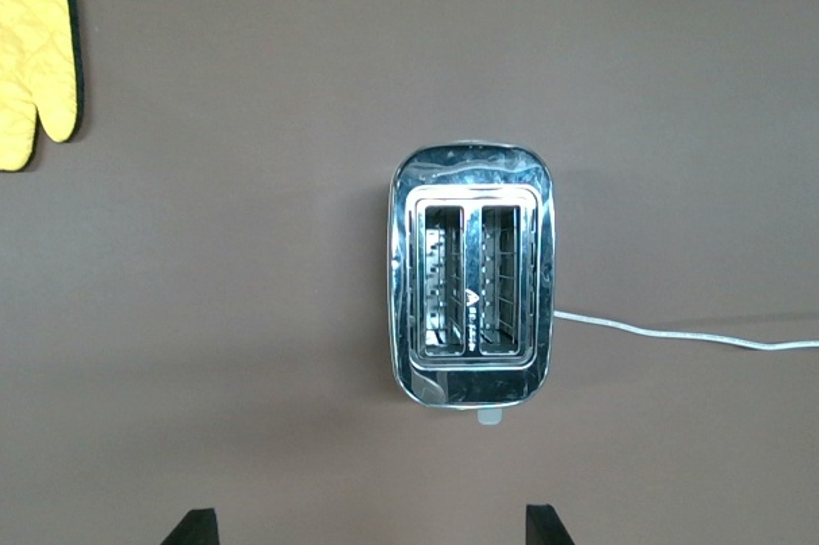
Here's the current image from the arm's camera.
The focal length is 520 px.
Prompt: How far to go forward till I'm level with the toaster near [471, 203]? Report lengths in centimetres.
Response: 32.8 cm

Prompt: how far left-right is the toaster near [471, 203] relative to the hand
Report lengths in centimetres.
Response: right by 7.3 cm

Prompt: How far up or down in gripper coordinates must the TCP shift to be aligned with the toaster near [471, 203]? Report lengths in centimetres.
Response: up by 13.4 cm

